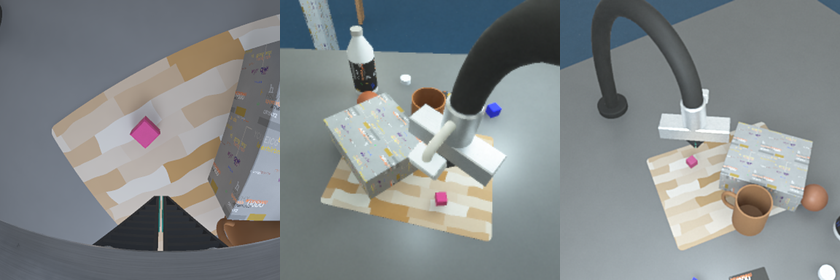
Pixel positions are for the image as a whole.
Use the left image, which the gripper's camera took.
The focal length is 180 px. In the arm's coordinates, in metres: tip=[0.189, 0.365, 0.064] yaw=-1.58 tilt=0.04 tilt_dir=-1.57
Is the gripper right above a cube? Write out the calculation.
Cube: pixel (145, 132)
Where the gripper would land: (158, 143)
Error right in the image ≈ -0.014 m
Error up in the image ≈ 0.020 m
Image right, in the arm's axes = (cos(yaw), sin(yaw)) = (cos(-1.58), sin(-1.58)) = (-0.009, -1.000)
Image up, in the arm's axes = (-sin(yaw), cos(yaw)) = (1.000, -0.009)
Move = error right * image right + error up * image up = -0.014 * (-0.009, -1.000) + 0.020 * (1.000, -0.009) = (0.020, 0.014) m
Goal = tip + move = (0.189, 0.365) + (0.020, 0.014) = (0.209, 0.379) m
Distance to move = sqrt(0.020^2 + 0.014^2) = 0.024 m
Lined up (within 0.02 m)? 0.024 >= 0.02, so no
